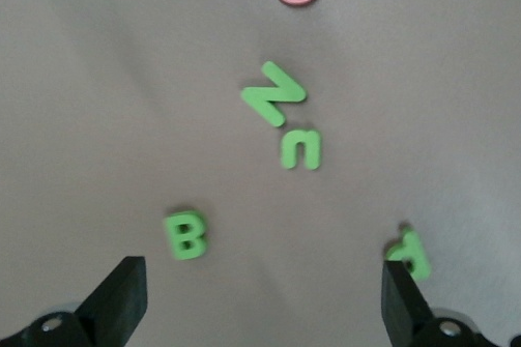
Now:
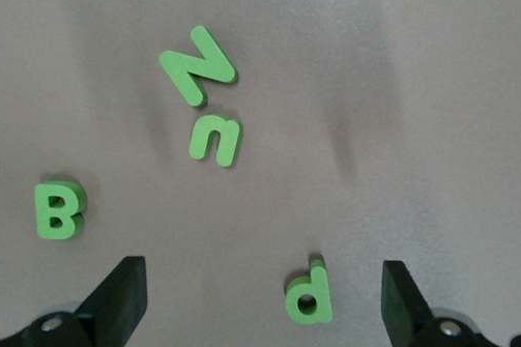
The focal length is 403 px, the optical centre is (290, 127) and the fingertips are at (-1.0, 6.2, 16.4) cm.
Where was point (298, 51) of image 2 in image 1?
[351, 61]
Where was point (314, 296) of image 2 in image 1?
[412, 257]
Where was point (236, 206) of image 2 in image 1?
[330, 199]
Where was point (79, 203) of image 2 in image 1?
[202, 226]
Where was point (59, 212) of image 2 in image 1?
[187, 236]
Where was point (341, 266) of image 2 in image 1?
[428, 228]
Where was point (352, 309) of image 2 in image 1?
[444, 263]
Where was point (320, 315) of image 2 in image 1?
[420, 271]
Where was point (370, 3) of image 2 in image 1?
[401, 8]
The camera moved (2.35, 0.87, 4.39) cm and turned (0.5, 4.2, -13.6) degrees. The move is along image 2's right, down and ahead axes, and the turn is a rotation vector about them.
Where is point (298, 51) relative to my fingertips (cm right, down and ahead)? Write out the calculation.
Same point in image 1: (351, 61)
Lens distortion: small
With the camera's turn undone = (351, 61) rotated by (-0.5, -4.2, 13.6) degrees = (334, 78)
Parallax in x = 334 - 298 = 36 px
Pixels from centre = 334 - 290 = 44 px
Depth = (focal length · move right - pixels from centre · move ahead) / parallax = (403 · 2.35 - 44 · 4.39) / 36 = (947.05 - 193.16) / 36 = 753.89 / 36 = 20.9 cm
Right of the camera = (x - centre x) · depth / focal length = (298 - 290) · 20.9 / 403 = 0.4 cm
Down from the camera = (y - centre y) · depth / focal length = (51 - 127) · 20.9 / 403 = -3.9 cm
From the fingertips = (right, down, depth) - fingertips = (0.4, -3.9, 20.9) - (-1.0, 6.2, 16.4) = (1.4, -10.1, 4.5) cm
Between the fingers? no
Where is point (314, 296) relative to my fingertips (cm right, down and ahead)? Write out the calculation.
Same point in image 1: (412, 257)
Lens distortion: small
With the camera's turn undone = (412, 257) rotated by (-0.5, -4.2, 13.6) degrees = (347, 280)
Parallax in x = 347 - 314 = 33 px
Pixels from centre = 347 - 290 = 57 px
Depth = (focal length · move right - pixels from centre · move ahead) / parallax = (403 · 2.35 - 57 · 4.39) / 33 = (947.05 - 250.23) / 33 = 696.82 / 33 = 21.1 cm
Right of the camera = (x - centre x) · depth / focal length = (314 - 290) · 21.1 / 403 = 1.3 cm
Down from the camera = (y - centre y) · depth / focal length = (296 - 127) · 21.1 / 403 = 8.8 cm
From the fingertips = (right, down, depth) - fingertips = (1.3, 8.8, 21.1) - (-1.0, 6.2, 16.4) = (2.3, 2.6, 4.7) cm
Between the fingers? no
